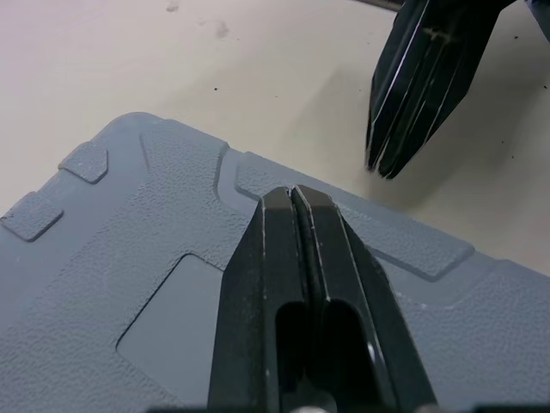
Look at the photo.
**Question:** Distance from pixel (89, 331) to pixel (455, 367), in cm? Tell me briefly.
**Answer:** Straight line: 9.2 centimeters.

**Question:** Given pixel (231, 185) and pixel (89, 331), return the one closer to the camera. Tell me briefly.
**Answer:** Pixel (89, 331), it seems.

**Question:** Estimate the distance between the camera and pixel (134, 311). Give it in cm. Answer in a sentence.
**Answer:** The depth is 9.0 centimeters.

**Question:** How far back from the lens is pixel (304, 206), in cm? Answer in a sentence.
**Answer:** I'd estimate 7.6 centimeters.

**Question:** pixel (502, 277) further than 20 centimeters from cam
(yes/no)
**Answer:** No.

**Question:** Camera distance of pixel (455, 367), in cm? Tell me briefly.
**Answer:** Around 7.8 centimeters.

